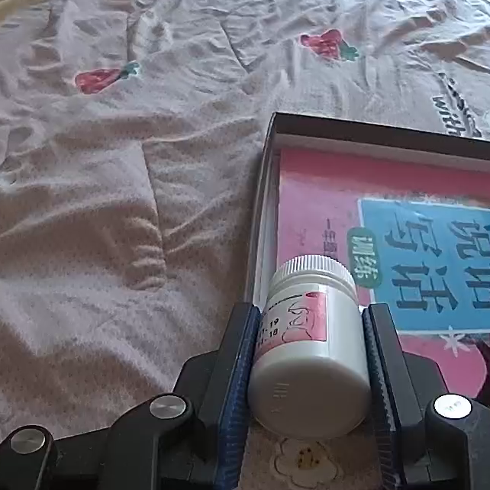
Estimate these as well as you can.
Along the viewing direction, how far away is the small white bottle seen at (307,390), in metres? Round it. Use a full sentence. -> The z-distance from the camera to the small white bottle seen at (307,390) is 0.09 metres.
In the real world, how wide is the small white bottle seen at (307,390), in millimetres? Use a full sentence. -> Measured across, the small white bottle seen at (307,390) comes to 24 millimetres.
